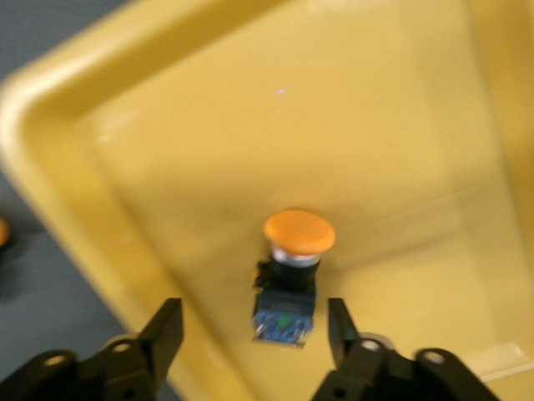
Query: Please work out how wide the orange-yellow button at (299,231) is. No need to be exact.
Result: Best guess: 4 cm.
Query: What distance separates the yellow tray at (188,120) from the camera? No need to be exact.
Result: The camera is 18 cm from the yellow tray at (188,120).
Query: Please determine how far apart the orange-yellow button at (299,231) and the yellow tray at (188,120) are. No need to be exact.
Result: I get 9 cm.
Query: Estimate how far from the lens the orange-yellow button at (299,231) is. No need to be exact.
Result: It's about 17 cm away.
